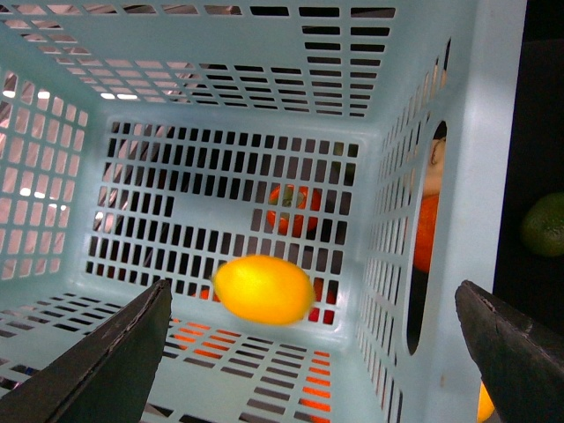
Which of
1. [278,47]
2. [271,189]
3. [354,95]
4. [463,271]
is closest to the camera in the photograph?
[463,271]

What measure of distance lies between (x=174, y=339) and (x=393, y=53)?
283 millimetres

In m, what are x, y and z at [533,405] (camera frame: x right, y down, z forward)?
(0.054, 0.040, 0.074)

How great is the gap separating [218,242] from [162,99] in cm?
16.0

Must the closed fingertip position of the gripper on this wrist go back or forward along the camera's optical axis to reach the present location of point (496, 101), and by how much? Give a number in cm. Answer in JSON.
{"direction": "forward", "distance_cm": 3.7}

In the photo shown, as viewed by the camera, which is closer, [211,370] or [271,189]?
[211,370]

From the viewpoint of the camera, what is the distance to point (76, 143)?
372 millimetres

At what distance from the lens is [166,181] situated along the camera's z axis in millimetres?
382

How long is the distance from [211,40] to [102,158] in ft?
0.71

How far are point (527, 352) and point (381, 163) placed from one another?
25.9cm

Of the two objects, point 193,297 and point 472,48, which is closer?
point 472,48

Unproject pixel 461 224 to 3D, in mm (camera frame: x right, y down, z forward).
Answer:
(69, 3, 134)

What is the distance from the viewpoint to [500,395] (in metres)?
0.08

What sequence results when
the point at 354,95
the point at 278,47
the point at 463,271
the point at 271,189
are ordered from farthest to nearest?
the point at 271,189, the point at 354,95, the point at 278,47, the point at 463,271

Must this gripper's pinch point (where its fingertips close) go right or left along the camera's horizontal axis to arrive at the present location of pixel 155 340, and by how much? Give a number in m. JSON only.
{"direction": "left", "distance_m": 0.041}

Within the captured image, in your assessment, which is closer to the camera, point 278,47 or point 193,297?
point 278,47

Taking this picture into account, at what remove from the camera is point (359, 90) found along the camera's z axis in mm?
278

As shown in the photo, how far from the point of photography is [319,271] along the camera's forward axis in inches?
13.63

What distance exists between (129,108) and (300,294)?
27.3 centimetres

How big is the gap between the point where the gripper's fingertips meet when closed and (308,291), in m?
0.20

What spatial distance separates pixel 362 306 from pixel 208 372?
0.14 m

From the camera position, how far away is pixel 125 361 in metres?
0.08

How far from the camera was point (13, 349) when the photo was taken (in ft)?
0.83

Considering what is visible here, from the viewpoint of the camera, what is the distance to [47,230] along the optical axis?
0.35 metres

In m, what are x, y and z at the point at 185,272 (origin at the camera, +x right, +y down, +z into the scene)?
(-0.103, 0.061, 0.376)

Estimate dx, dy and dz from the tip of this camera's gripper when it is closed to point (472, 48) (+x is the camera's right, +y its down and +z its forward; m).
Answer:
(0.070, -0.091, 0.041)

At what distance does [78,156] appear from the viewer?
0.38 meters
